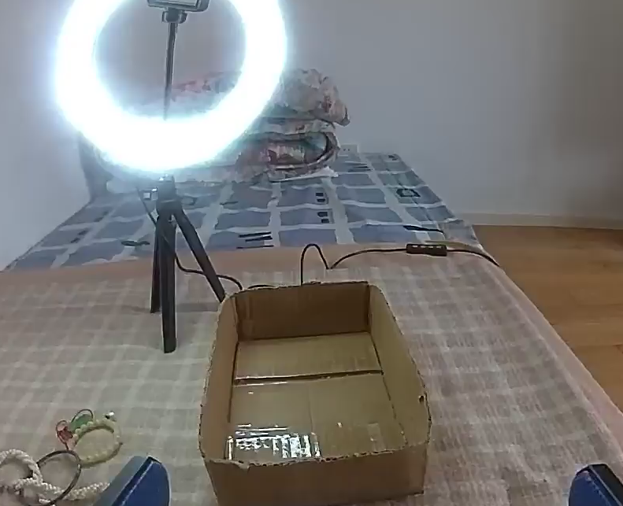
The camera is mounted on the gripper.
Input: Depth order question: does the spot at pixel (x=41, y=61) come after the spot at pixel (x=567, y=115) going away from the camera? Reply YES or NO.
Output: NO.
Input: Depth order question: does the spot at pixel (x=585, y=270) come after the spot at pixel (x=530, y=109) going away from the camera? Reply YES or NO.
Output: NO.
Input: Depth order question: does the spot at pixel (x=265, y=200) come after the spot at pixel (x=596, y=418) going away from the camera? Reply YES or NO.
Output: YES.
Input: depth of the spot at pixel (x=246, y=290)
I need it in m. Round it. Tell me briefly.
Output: Somewhere near 0.5 meters.
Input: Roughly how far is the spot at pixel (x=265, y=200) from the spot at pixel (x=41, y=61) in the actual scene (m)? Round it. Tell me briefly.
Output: Straight line: 0.7 meters.
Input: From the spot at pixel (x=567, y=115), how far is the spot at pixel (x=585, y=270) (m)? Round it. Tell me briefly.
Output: Looks like 0.7 meters.
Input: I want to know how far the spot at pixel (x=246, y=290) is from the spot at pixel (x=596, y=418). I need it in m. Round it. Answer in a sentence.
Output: It's about 0.4 meters.
